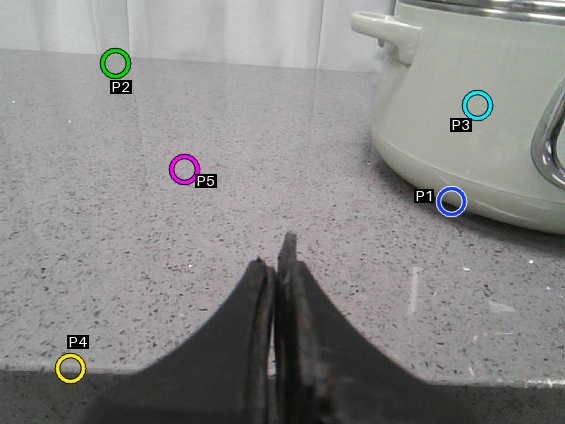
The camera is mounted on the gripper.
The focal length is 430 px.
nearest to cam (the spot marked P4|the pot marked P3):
The spot marked P4
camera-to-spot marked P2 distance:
70.3 cm
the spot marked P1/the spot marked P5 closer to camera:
The spot marked P1
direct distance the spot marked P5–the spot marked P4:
20.2 cm
